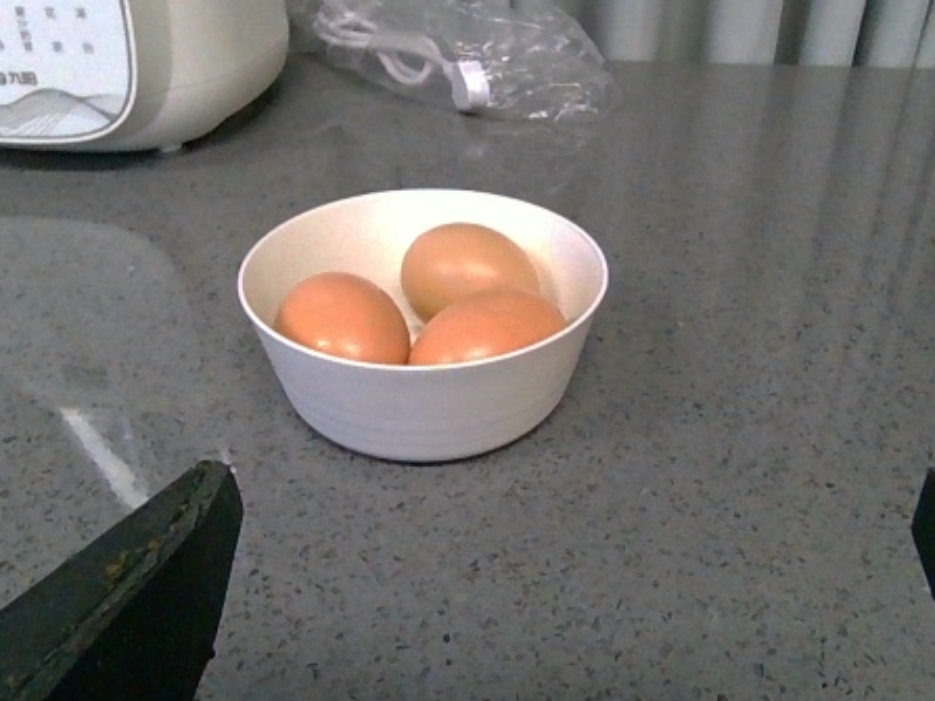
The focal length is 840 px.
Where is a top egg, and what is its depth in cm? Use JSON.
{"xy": [459, 260], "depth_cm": 28.6}
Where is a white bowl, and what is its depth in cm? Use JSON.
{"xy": [390, 411], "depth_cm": 23.2}
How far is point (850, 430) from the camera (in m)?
0.274
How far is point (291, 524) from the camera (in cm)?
23.4
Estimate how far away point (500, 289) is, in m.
0.266
